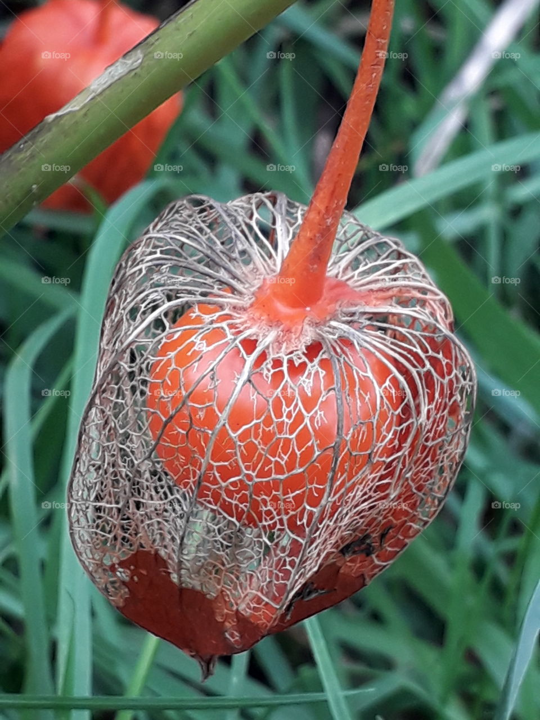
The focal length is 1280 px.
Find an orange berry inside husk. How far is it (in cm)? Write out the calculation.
Location: (266, 423)
Opposite edges: (149, 390), (394, 453)
Size in pixels = √((394 − 149)² + (453 − 390)²) = 253 px
Real size ≈ 2.4 cm
Depth = focal length × real size ÷ size in pixels = 1280 × 2.4 ÷ 253 = 12.1 cm
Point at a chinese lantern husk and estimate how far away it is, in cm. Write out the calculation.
Location: (292, 470)
Opposite edges: (166, 635), (354, 218)
Size in pixels = √((354 − 166)² + (635 − 218)²) = 457 px
Real size ≈ 4.7 cm
Depth = focal length × real size ÷ size in pixels = 1280 × 4.7 ÷ 457 = 13.2 cm
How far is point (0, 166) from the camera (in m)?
0.119
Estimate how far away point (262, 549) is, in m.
0.130
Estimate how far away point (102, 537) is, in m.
0.134
